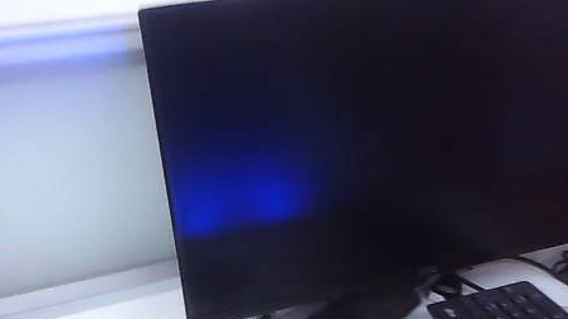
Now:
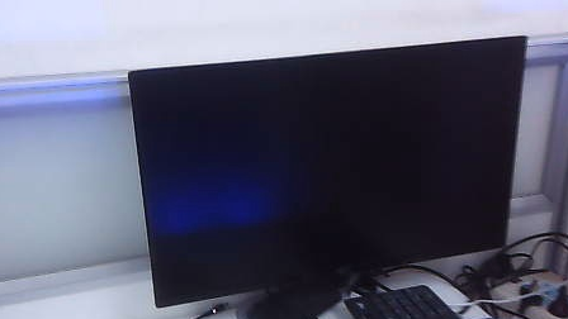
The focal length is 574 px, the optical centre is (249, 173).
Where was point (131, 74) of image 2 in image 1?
[142, 13]
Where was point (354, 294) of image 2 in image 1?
[436, 296]
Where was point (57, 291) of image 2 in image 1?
[59, 311]
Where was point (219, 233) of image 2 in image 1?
[270, 230]
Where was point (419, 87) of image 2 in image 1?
[535, 20]
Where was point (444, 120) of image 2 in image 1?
[565, 65]
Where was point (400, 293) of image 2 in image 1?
[497, 293]
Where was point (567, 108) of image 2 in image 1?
out of view
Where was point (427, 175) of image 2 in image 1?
[541, 140]
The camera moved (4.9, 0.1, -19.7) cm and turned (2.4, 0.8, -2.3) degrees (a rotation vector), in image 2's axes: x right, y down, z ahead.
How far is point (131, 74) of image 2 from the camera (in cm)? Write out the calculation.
Match in image 1: (142, 13)
Lens distortion: small
With the camera's turn undone = (142, 13) rotated by (-2.4, -0.8, 2.3) degrees = (141, 34)
Shift in y = 34 - 74 = -40 px
Pixels from centre = 34 - 173 = -139 px
Depth = (focal length * move down - pixels from centre * move ahead) / shift = (574 * 0.1 - (-139) * (-19.7)) / (-40) = (57.4 - 2738.3) / (-40) = -2680.9 / (-40) = 67.0 cm
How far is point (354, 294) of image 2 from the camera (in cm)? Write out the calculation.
Match in image 1: (436, 296)
Lens distortion: small
With the camera's turn undone = (436, 296) rotated by (-2.4, -0.8, 2.3) degrees = (423, 328)
Shift in x = 423 - 354 = 69 px
Pixels from centre = 423 - 249 = 174 px
Depth = (focal length * move right - pixels from centre * move ahead) / shift = (574 * 4.9 - 174 * (-19.7)) / 69 = (2812.6 - (-3427.8)) / 69 = 6240.4 / 69 = 90.4 cm
